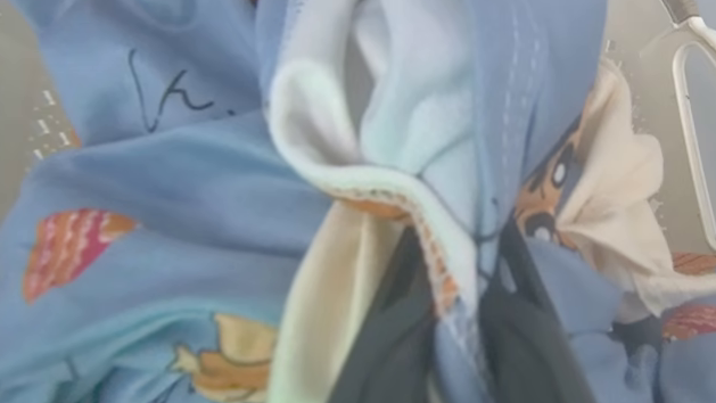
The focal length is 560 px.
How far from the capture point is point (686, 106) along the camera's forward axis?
0.227m

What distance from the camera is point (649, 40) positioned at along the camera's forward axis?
0.790ft

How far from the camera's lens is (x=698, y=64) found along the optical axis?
0.739 ft

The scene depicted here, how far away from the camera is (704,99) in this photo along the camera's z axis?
8.94 inches

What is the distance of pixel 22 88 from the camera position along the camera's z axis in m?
0.233

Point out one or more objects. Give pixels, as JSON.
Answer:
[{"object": "clothes", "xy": [182, 200]}]

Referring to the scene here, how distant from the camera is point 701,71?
0.741 feet
